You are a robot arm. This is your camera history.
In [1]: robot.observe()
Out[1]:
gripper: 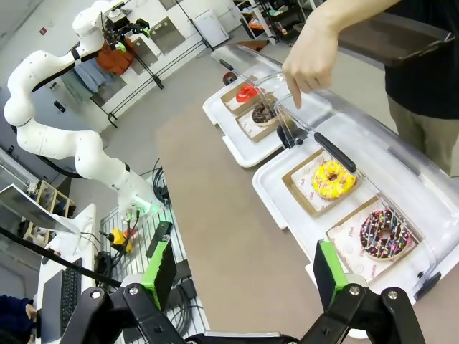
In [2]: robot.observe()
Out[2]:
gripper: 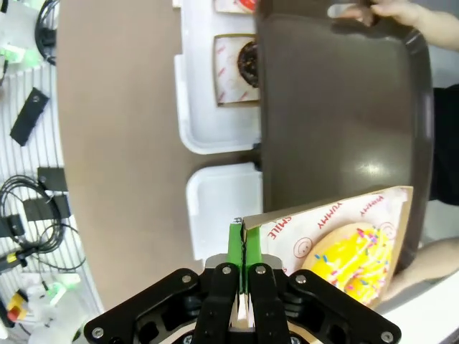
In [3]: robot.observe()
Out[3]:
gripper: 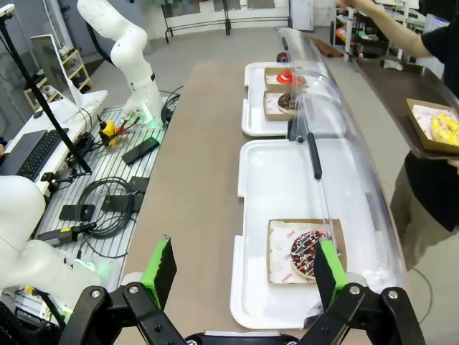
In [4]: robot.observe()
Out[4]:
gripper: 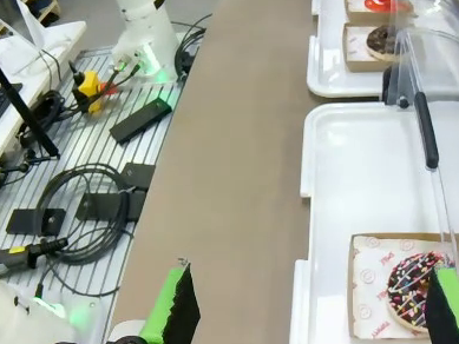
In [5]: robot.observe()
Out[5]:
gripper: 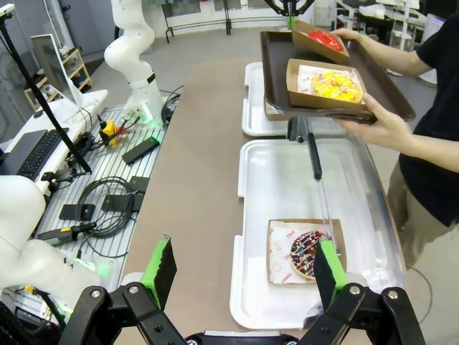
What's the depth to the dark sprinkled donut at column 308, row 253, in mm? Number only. 448
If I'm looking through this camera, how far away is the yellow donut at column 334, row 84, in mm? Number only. 433
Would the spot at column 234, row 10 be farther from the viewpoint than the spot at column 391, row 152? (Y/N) Y.
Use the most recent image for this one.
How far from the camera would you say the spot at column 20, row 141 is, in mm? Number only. 1055
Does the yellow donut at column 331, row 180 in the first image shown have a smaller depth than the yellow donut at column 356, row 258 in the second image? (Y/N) N.
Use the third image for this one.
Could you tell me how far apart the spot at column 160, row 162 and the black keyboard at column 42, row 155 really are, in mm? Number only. 689
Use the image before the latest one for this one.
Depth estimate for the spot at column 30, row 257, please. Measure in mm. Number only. 769
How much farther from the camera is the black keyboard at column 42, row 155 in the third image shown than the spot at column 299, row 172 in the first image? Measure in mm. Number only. 345
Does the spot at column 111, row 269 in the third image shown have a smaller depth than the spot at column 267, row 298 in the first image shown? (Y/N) N.
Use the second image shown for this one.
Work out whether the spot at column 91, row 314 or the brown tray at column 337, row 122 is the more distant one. spot at column 91, row 314
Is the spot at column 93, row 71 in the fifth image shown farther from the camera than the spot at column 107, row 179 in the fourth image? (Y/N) Y.
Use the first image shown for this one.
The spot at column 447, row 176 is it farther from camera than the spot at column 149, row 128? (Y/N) N.
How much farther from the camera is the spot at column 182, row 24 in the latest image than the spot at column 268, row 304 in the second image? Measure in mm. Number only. 3800
